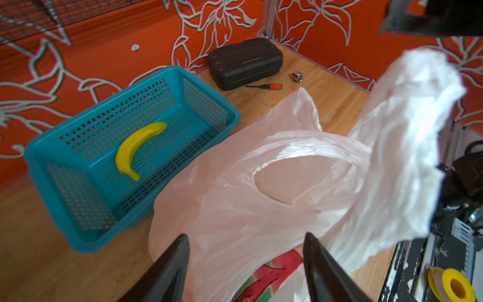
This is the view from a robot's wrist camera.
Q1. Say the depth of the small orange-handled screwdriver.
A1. About 58.2 cm.

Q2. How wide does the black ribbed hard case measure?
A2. 14.0 cm, roughly.

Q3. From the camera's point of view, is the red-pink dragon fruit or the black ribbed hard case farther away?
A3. The black ribbed hard case is further.

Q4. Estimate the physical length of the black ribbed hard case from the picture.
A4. My estimate is 25.3 cm.

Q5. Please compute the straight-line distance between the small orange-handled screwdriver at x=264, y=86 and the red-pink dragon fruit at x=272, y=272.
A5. They're about 49.2 cm apart.

